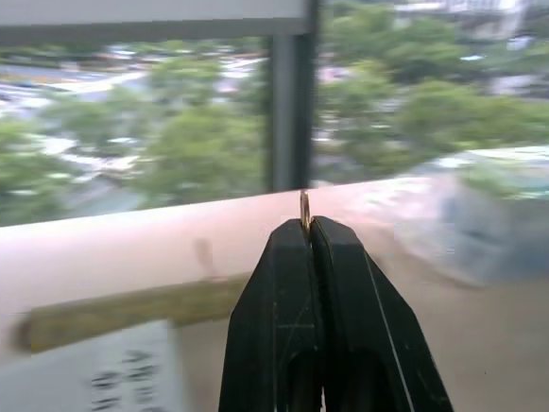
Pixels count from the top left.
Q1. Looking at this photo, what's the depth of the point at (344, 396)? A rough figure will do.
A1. roughly 6 cm

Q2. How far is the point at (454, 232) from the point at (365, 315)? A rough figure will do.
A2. roughly 46 cm

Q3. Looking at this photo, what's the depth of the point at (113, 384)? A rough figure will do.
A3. roughly 18 cm

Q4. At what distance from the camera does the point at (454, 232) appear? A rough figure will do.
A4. roughly 47 cm

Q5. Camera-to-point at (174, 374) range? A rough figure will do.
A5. roughly 18 cm

